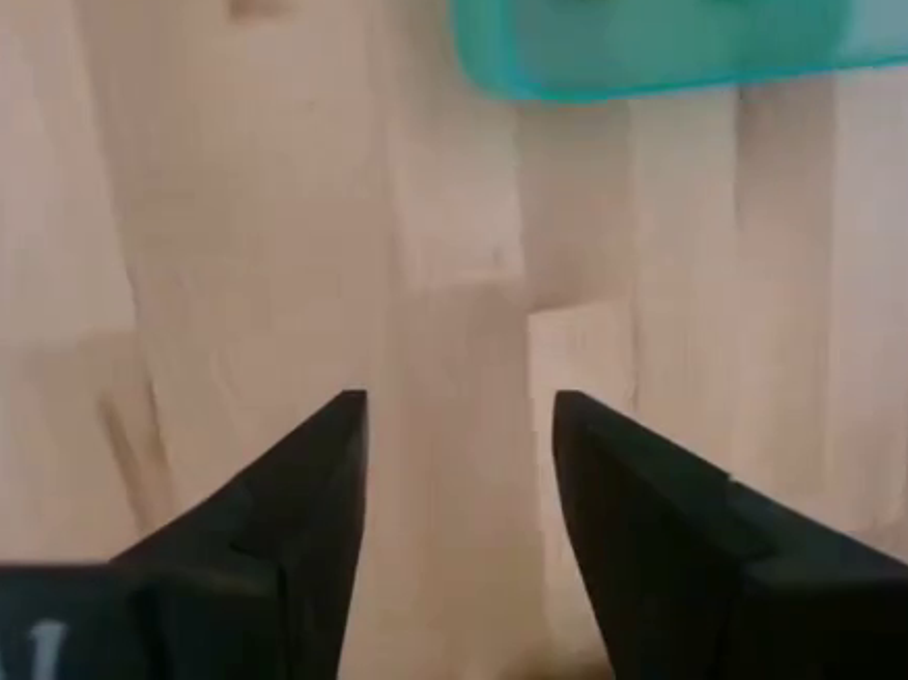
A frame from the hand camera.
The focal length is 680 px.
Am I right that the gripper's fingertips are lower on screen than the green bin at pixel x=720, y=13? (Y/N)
Y.
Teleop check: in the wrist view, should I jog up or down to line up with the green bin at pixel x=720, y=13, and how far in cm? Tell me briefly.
Estimate: 7.1 cm up.
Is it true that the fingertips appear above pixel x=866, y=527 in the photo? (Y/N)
Y.
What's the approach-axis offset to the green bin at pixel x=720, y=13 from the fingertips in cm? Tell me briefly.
17.5 cm forward.
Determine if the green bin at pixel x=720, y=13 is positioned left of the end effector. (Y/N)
N.
